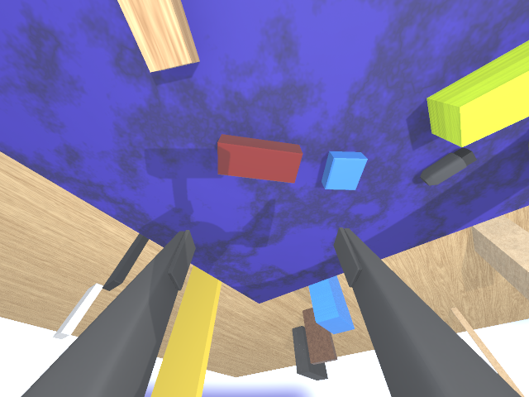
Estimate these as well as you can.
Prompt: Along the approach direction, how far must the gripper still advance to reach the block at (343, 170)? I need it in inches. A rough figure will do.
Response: 3 in

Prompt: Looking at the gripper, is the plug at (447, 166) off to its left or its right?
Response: right

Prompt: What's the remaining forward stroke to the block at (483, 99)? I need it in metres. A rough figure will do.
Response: 0.07 m

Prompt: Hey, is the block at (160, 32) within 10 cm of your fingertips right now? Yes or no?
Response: no

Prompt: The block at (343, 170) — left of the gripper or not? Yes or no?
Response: no

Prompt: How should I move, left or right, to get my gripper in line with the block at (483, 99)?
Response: right

